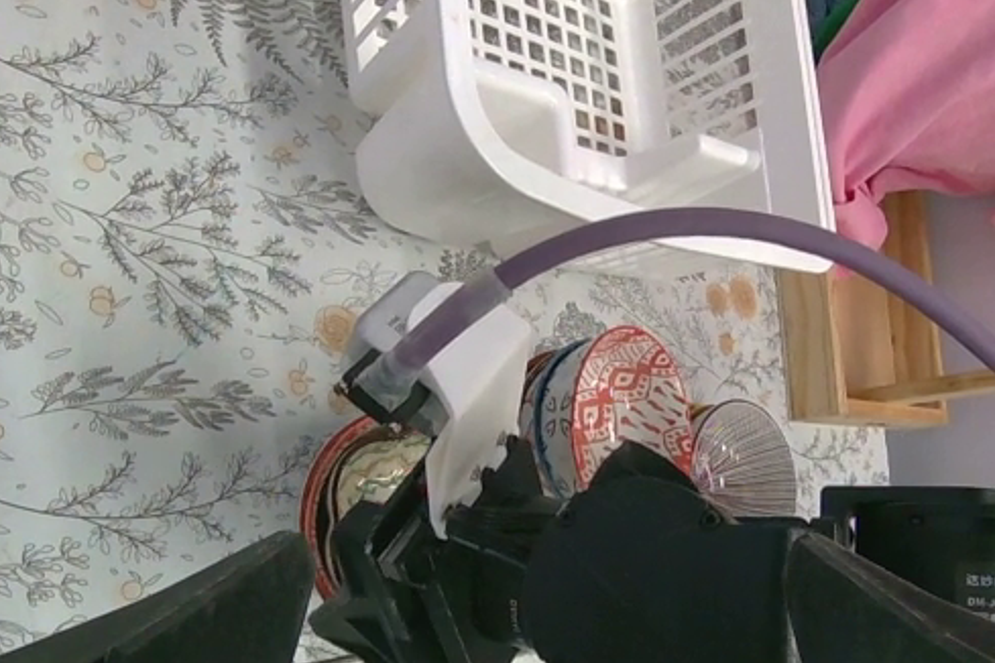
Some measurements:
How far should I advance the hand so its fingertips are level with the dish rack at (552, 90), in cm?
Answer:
34.0 cm
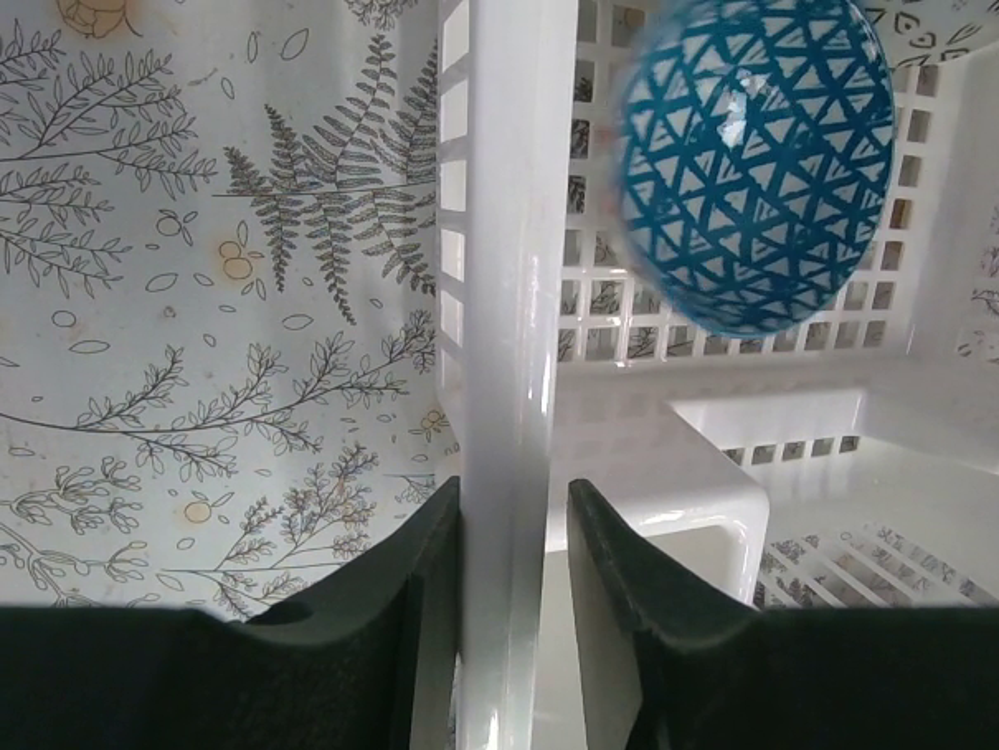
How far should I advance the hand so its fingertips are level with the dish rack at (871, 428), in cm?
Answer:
10.4 cm
